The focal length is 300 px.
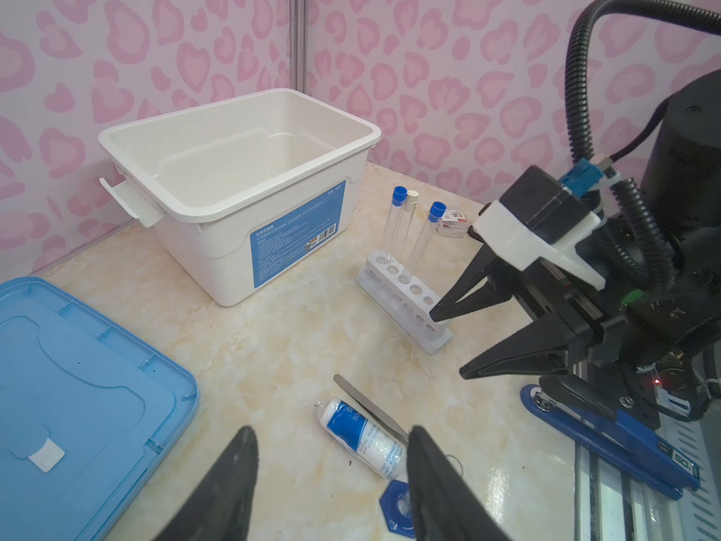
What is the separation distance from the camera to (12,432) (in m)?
0.27

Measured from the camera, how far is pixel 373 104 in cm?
75.4

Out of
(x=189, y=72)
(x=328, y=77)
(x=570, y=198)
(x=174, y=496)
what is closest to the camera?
(x=570, y=198)

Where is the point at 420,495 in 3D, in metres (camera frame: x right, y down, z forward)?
(0.015, 0.056, 0.083)

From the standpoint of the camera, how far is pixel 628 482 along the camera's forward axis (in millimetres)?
357

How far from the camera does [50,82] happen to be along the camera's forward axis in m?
0.36

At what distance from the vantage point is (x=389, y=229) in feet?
1.34

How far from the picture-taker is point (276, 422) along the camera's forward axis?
0.33 metres

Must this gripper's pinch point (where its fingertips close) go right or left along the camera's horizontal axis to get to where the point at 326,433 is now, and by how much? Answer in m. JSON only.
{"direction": "left", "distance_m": 0.028}

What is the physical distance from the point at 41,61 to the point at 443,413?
64.9 centimetres

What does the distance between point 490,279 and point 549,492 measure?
22.6 centimetres

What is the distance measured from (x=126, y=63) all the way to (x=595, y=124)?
81.1 centimetres

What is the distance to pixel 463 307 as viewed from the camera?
289 millimetres

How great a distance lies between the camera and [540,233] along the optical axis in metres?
0.18

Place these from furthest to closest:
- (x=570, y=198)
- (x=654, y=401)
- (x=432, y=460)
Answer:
(x=654, y=401)
(x=570, y=198)
(x=432, y=460)

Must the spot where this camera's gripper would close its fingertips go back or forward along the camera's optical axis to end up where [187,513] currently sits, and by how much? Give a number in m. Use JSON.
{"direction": "back", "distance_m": 0.035}

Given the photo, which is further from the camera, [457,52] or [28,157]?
[457,52]

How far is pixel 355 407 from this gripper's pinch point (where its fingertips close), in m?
0.28

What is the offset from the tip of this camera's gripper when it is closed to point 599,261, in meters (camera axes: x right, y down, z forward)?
(0.174, -0.056, 0.134)

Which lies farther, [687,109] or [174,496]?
[174,496]

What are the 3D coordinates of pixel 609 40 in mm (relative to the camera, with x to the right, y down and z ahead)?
(404, -352, 543)

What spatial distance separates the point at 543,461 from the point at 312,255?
1.274 feet

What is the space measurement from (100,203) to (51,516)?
420 millimetres

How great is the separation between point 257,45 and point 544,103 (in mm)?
596

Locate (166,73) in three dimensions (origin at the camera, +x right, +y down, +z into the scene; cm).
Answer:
(-33.6, -31.7, 48.7)

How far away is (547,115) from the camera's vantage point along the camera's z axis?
628 mm
